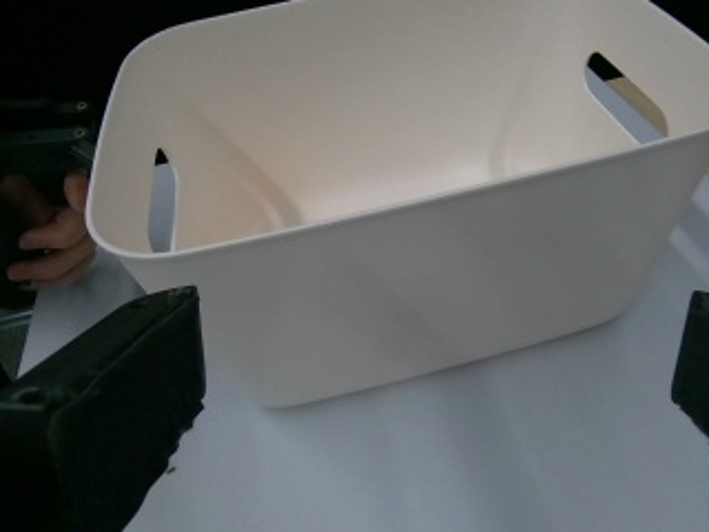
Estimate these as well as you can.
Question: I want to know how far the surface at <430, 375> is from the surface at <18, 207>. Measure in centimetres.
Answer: 25.7 centimeters.

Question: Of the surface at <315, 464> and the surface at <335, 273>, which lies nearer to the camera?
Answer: The surface at <335, 273>.

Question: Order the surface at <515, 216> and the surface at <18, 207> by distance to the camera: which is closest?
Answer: The surface at <515, 216>.

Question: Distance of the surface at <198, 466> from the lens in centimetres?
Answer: 27.2 centimeters.

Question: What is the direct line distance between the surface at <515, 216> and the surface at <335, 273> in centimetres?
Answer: 7.1 centimeters.

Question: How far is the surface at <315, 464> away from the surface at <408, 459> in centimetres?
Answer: 5.0 centimeters.

